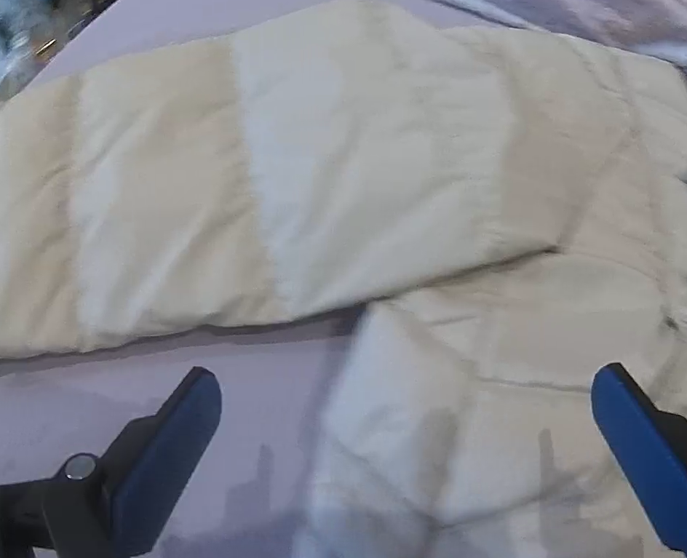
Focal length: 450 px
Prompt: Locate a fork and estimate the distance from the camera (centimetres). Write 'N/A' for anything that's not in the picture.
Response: N/A

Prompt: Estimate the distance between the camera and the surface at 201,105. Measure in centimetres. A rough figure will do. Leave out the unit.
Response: 21

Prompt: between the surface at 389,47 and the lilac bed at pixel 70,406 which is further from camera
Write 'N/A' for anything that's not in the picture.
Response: surface at 389,47

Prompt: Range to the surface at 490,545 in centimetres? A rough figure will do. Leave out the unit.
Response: 13

